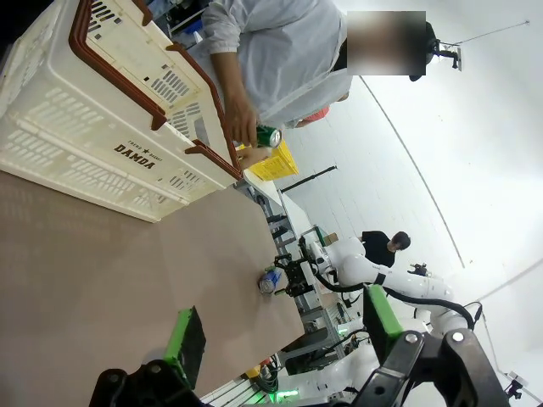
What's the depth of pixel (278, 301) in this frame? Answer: Somewhere near 106.1 cm.
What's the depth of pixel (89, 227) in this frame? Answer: Somewhere near 40.8 cm.
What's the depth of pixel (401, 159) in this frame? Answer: Somewhere near 429.1 cm.
